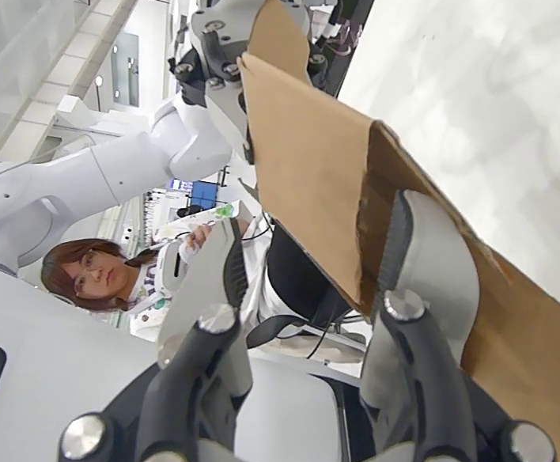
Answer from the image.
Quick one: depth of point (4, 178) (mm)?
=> 482 mm from the camera.
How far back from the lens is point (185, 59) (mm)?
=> 213 mm.
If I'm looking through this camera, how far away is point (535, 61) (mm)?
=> Roughly 248 mm from the viewpoint.
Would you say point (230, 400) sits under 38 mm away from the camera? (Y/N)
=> N
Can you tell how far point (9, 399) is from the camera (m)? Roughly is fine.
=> Point (9, 399) sits about 0.36 m away.
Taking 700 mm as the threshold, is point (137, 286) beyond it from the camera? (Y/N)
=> Y
